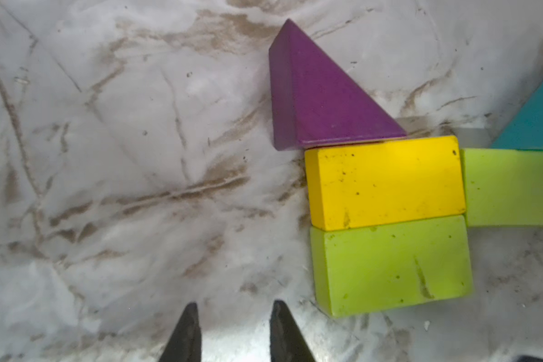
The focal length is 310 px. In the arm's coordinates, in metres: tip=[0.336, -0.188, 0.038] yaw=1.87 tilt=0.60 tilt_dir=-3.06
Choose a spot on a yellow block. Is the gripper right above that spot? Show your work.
Yellow block: at (396, 181)
Where the gripper would land: (225, 286)
Error right in the picture ≈ 0.065 m
Error up in the picture ≈ 0.040 m
Picture right, in the arm's axes = (cos(yaw), sin(yaw)) = (cos(1.87), sin(1.87)) = (-0.295, 0.956)
Picture up, in the arm's axes = (-sin(yaw), cos(yaw)) = (-0.956, -0.295)
Move = error right × picture right + error up × picture up = 0.065 × (-0.295, 0.956) + 0.040 × (-0.956, -0.295) = (-0.057, 0.050) m
Target = tip + move = (0.336, -0.188) + (-0.057, 0.050) = (0.279, -0.138) m
Distance to move = √((-0.057)² + 0.050²) = 0.076 m
Lined up (within 0.02 m)? 0.076 ≥ 0.02, so no
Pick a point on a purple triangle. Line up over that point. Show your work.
Purple triangle: at (326, 113)
Where the gripper would land: (225, 286)
Error right in the picture ≈ 0.030 m
Error up in the picture ≈ 0.061 m
Picture right, in the arm's axes = (cos(yaw), sin(yaw)) = (cos(1.87), sin(1.87)) = (-0.295, 0.956)
Picture up, in the arm's axes = (-sin(yaw), cos(yaw)) = (-0.956, -0.295)
Move = error right × picture right + error up × picture up = 0.030 × (-0.295, 0.956) + 0.061 × (-0.956, -0.295) = (-0.067, 0.011) m
Target = tip + move = (0.336, -0.188) + (-0.067, 0.011) = (0.269, -0.177) m
Distance to move = √((-0.067)² + 0.011²) = 0.068 m
Lined up already (within 0.02 m)? 0.068 ≥ 0.02, so no
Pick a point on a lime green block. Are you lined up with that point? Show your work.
Lime green block: at (384, 266)
Where the gripper would land: (225, 286)
Error right in the picture ≈ 0.058 m
Error up in the picture ≈ 0.009 m
Picture right, in the arm's axes = (cos(yaw), sin(yaw)) = (cos(1.87), sin(1.87)) = (-0.295, 0.956)
Picture up, in the arm's axes = (-sin(yaw), cos(yaw)) = (-0.956, -0.295)
Move = error right × picture right + error up × picture up = 0.058 × (-0.295, 0.956) + 0.009 × (-0.956, -0.295) = (-0.026, 0.053) m
Target = tip + move = (0.336, -0.188) + (-0.026, 0.053) = (0.310, -0.135) m
Distance to move = √((-0.026)² + 0.053²) = 0.059 m
Lined up (within 0.02 m)? 0.059 ≥ 0.02, so no
